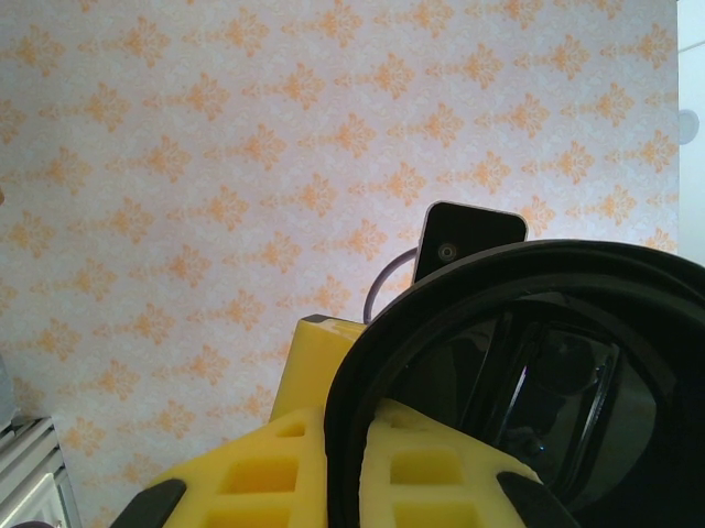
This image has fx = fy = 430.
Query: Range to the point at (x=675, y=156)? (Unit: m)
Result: 0.629 m
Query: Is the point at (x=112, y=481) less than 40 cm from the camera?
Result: Nope
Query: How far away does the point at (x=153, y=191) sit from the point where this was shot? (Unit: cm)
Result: 55.7 cm
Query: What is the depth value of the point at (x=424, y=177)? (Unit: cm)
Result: 59.8 cm
